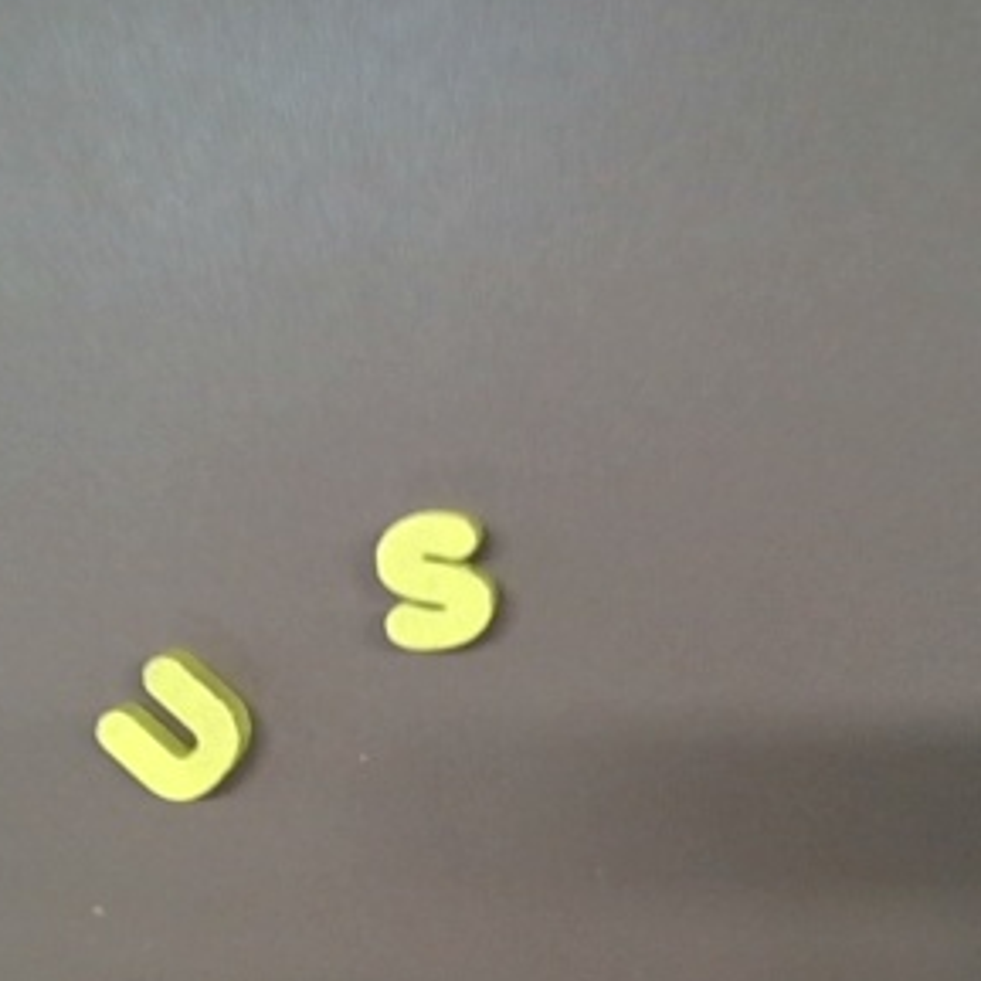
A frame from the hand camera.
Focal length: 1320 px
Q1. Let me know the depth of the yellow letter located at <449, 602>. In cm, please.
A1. ~23.7 cm.

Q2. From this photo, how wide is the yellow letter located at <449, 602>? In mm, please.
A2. ~18 mm.

